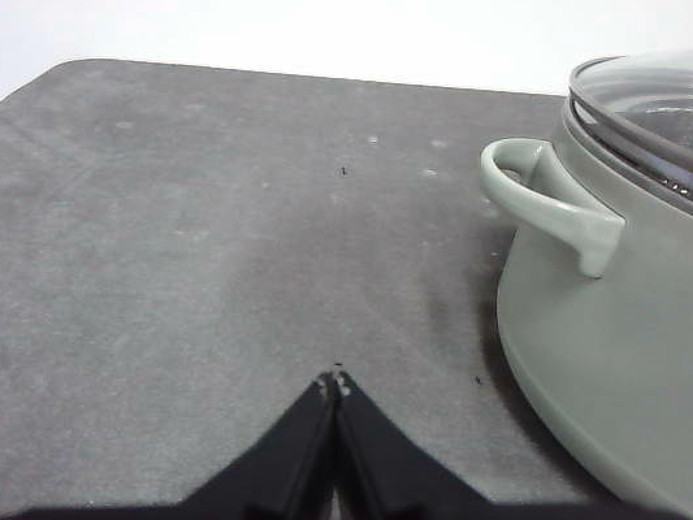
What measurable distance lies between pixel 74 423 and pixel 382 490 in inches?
8.80

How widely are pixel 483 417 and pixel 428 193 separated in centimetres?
24.3

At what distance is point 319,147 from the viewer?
0.553 metres

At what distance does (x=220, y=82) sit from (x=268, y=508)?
2.224ft

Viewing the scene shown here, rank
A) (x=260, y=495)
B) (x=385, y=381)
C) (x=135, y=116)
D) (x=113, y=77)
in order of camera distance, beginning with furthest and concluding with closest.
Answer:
(x=113, y=77) → (x=135, y=116) → (x=385, y=381) → (x=260, y=495)

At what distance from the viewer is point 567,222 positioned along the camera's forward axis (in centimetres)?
20.9

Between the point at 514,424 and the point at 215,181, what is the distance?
0.303 m

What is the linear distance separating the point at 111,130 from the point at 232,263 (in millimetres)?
250

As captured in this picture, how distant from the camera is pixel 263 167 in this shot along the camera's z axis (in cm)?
50.6

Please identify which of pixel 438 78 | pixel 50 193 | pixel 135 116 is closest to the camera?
pixel 50 193

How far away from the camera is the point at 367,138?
58.2 cm

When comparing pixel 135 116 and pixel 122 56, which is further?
pixel 122 56

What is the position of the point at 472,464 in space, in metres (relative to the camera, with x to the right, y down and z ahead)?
(0.056, 0.091, 0.263)

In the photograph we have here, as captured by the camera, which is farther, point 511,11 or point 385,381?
point 511,11

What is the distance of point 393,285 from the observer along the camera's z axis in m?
0.375

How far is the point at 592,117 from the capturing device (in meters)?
0.233

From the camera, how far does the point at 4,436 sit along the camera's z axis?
25.2 cm

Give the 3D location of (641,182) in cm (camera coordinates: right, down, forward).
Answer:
(9.9, -2.6, 20.2)

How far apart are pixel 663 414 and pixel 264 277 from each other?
0.233m

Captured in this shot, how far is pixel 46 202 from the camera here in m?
0.424

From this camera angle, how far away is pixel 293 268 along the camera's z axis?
38.0 centimetres

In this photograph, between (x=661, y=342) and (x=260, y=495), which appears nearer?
(x=260, y=495)

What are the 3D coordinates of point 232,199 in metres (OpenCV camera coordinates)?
(-0.088, -0.046, 0.452)
